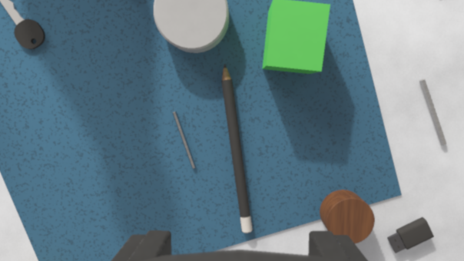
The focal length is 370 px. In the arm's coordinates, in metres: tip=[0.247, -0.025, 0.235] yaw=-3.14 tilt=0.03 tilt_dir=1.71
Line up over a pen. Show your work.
Pen: at (236, 150)
Spot straight below the gripper: (239, 164)
Error right in the image ≈ -0.003 m
Error up in the image ≈ 0.010 m
Image right, in the arm's axes = (cos(yaw), sin(yaw)) = (cos(-3.14), sin(-3.14)) = (-1.000, -0.002)
Image up, in the arm's axes = (-sin(yaw), cos(yaw)) = (0.002, -1.000)
Move = error right × image right + error up × image up = -0.003 × (-1.000, -0.002) + 0.010 × (0.002, -1.000) = (0.003, -0.010) m
Target = tip + move = (0.247, -0.025) + (0.003, -0.010) = (0.250, -0.035) m
Distance to move = √(0.003² + (-0.010)²) = 0.010 m
Already lined up (within 0.02 m)? 0.010 < 0.02, so yes
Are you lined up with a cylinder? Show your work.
Cylinder: at (347, 215)
Spot straight below the gripper: (239, 164)
Error right in the image ≈ 0.077 m
Error up in the image ≈ -0.034 m
Image right, in the arm's axes = (cos(yaw), sin(yaw)) = (cos(-3.14), sin(-3.14)) = (-1.000, -0.002)
Image up, in the arm's axes = (-sin(yaw), cos(yaw)) = (0.002, -1.000)
Move = error right × image right + error up × image up = 0.077 × (-1.000, -0.002) + (-0.034) × (0.002, -1.000) = (-0.077, 0.034) m
Target = tip + move = (0.247, -0.025) + (-0.077, 0.034) = (0.170, 0.009) m
Distance to move = √((-0.077)² + 0.034²) = 0.084 m
Lined up (within 0.02 m)? 0.084 ≥ 0.02, so no
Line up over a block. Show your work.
Block: at (296, 36)
Spot straight below the gripper: (239, 164)
Error right in the image ≈ 0.034 m
Error up in the image ≈ 0.087 m
Image right, in the arm's axes = (cos(yaw), sin(yaw)) = (cos(-3.14), sin(-3.14)) = (-1.000, -0.002)
Image up, in the arm's axes = (-sin(yaw), cos(yaw)) = (0.002, -1.000)
Move = error right × image right + error up × image up = 0.034 × (-1.000, -0.002) + 0.087 × (0.002, -1.000) = (-0.034, -0.087) m
Target = tip + move = (0.247, -0.025) + (-0.034, -0.087) = (0.213, -0.112) m
Distance to move = √((-0.034)² + (-0.087)²) = 0.093 m
Already lined up (within 0.02 m)? 0.093 ≥ 0.02, so no
